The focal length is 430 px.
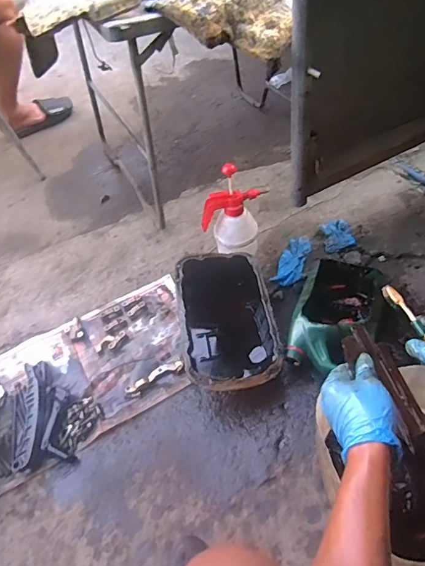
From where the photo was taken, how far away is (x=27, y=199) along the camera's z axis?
1.483 meters

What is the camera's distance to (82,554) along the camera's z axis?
2.796 ft

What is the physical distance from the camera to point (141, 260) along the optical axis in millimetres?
1256

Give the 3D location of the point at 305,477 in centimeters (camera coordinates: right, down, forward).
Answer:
(18.2, 36.8, 86.7)

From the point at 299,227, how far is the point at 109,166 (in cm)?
74.1

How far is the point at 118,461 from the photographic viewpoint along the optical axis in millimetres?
958

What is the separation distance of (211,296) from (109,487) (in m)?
0.430

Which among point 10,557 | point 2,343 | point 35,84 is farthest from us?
point 35,84

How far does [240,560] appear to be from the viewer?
1.300 feet

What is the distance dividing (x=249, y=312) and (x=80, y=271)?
501mm

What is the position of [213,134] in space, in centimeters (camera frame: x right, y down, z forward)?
(0.3, -57.3, 161.1)

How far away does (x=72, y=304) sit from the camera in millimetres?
1194

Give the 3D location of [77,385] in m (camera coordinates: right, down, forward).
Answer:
(-0.305, 0.228, 1.065)

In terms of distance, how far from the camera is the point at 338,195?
135.3cm

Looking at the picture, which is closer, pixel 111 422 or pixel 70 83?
pixel 111 422

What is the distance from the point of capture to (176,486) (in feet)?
2.952

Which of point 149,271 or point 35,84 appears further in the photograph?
point 35,84

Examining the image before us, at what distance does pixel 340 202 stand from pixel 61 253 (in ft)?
2.824

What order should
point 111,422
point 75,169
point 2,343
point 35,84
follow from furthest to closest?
1. point 35,84
2. point 75,169
3. point 2,343
4. point 111,422

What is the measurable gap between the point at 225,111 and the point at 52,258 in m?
0.883

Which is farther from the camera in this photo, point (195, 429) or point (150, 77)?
point (150, 77)

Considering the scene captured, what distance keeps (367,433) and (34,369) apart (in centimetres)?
84.5

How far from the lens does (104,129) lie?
156.6 centimetres
